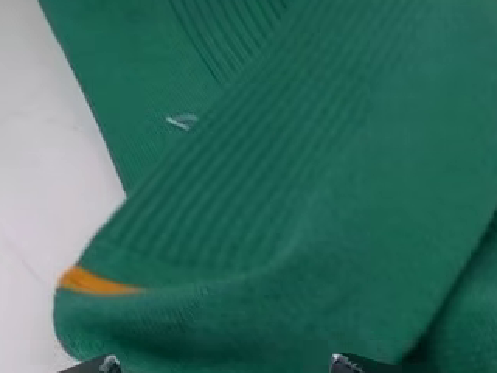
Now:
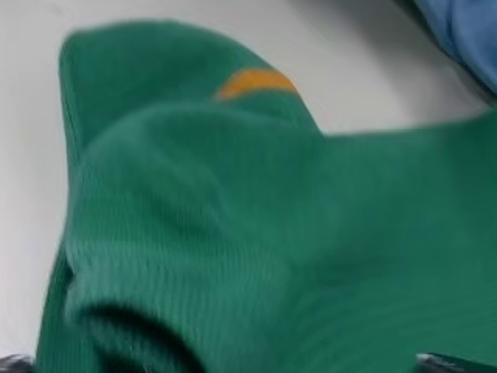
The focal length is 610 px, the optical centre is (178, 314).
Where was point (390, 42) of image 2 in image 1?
out of view
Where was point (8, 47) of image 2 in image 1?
out of view
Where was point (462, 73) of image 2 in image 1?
out of view
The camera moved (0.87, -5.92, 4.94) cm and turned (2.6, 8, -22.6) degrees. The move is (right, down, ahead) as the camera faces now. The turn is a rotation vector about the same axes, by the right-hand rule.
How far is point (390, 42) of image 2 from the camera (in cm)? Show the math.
Same point in image 1: out of view, so can't triangulate
Estimated depth ≈ 19.8 cm
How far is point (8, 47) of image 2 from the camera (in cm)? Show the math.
Same point in image 1: out of view, so can't triangulate
Estimated depth ≈ 16.0 cm
